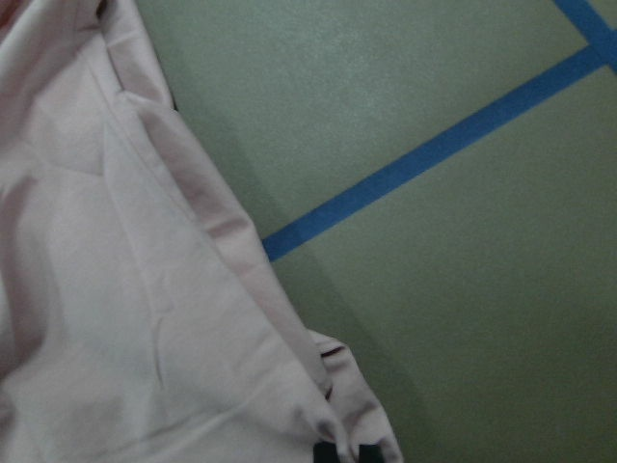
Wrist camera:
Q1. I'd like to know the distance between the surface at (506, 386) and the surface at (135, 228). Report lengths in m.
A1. 0.151 m

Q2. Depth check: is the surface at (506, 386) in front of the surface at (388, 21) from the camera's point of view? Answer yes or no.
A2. yes

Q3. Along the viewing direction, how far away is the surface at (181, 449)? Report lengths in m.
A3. 0.165 m

